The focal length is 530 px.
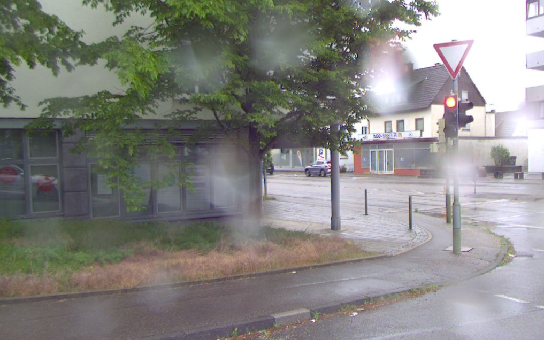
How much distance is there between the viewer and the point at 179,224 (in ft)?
37.9

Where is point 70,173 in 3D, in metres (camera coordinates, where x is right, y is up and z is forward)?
(-4.26, -0.07, 11.56)

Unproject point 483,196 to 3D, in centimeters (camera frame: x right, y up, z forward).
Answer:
(1005, -124, 2433)

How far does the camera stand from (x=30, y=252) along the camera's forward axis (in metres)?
6.88

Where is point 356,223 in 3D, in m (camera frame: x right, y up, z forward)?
(2.51, -1.53, 15.39)

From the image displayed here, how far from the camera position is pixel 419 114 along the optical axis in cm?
5082

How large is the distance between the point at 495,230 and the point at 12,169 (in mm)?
12064

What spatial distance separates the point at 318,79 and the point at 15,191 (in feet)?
22.2

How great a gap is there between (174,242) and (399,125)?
1861 inches

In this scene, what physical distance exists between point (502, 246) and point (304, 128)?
15.5 ft

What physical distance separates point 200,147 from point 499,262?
293 inches

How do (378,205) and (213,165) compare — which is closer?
(213,165)

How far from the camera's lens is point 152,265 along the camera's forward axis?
22.6ft

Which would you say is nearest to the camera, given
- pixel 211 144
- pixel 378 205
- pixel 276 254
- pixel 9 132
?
pixel 276 254

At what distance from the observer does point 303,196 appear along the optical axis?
2723 cm

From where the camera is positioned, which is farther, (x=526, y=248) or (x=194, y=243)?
(x=526, y=248)

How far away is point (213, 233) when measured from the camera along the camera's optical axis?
9.83 metres

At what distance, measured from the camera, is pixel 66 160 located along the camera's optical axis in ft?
37.8

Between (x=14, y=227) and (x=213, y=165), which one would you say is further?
(x=213, y=165)

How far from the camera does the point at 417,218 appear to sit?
16.5 m

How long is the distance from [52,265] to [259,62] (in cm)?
399

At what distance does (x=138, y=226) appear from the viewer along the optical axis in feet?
34.4

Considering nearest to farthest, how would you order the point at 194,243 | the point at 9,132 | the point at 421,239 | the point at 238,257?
the point at 238,257 → the point at 194,243 → the point at 9,132 → the point at 421,239
